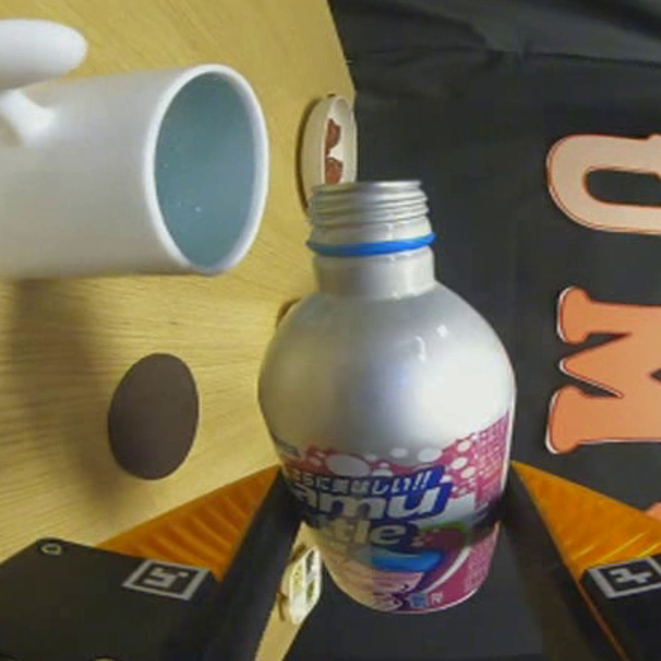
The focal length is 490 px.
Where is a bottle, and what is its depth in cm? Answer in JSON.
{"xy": [386, 401], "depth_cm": 10.1}
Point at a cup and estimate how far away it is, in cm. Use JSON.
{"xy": [97, 175], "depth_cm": 10.0}
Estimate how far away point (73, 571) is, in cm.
6.8
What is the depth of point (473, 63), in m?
0.823
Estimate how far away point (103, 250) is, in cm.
11.6
